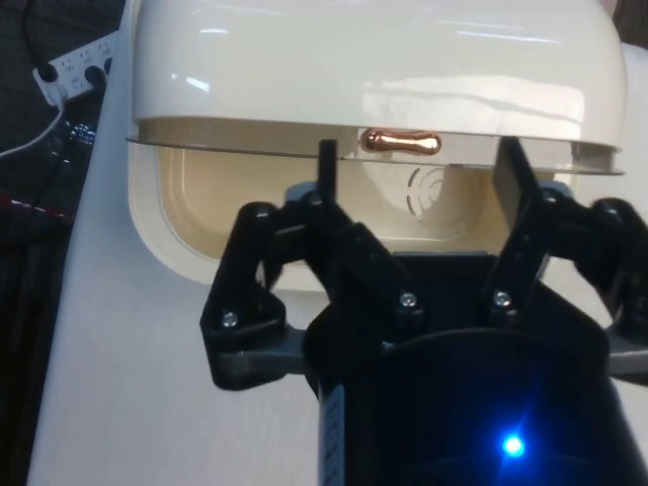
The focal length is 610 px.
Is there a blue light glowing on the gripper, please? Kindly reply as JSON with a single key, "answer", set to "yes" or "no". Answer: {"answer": "yes"}
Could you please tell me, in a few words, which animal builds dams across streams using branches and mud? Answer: The beaver.
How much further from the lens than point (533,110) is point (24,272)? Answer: 999mm
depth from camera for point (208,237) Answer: 591mm
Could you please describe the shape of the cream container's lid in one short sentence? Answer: The lid is a wide, smoothly curved dome with rounded ends.
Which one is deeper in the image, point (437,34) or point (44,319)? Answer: Point (44,319)
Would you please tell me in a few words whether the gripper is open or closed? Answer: The gripper is open.
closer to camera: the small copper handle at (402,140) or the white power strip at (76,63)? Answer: The small copper handle
